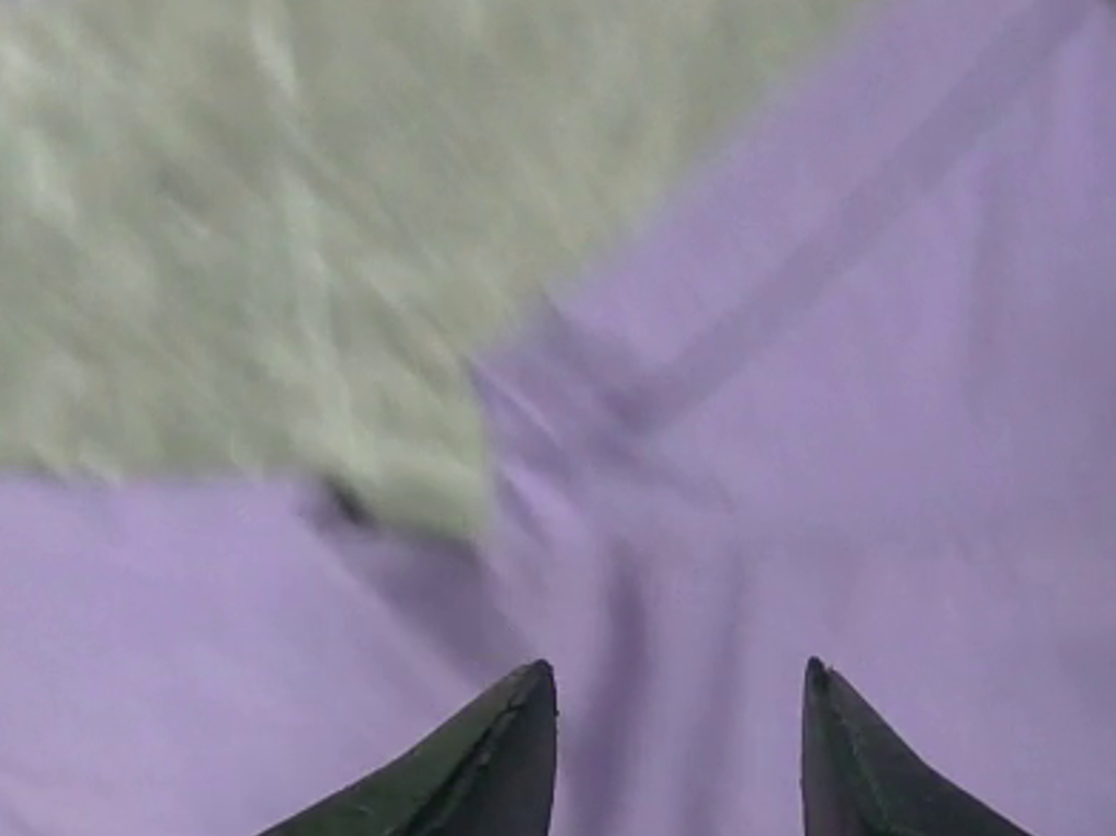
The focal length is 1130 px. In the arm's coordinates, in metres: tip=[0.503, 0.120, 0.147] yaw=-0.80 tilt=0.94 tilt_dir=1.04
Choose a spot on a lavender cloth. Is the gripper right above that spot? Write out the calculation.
Lavender cloth: at (966, 403)
Where the gripper would land: (894, 639)
Offset right in the image ≈ 0.018 m
Offset up in the image ≈ 0.058 m
Image right, in the arm's axes = (cos(yaw), sin(yaw)) = (cos(-0.80), sin(-0.80)) = (0.697, -0.717)
Image up, in the arm's axes = (-sin(yaw), cos(yaw)) = (0.717, 0.697)
Move = offset right * image right + offset up * image up = 0.018 * (0.697, -0.717) + 0.058 * (0.717, 0.697) = (0.054, 0.028) m
Target = tip + move = (0.503, 0.120) + (0.054, 0.028) = (0.557, 0.148) m
Distance to move = sqrt(0.054^2 + 0.028^2) = 0.061 m
Lined up (within 0.02 m)? 0.061 >= 0.02, so no
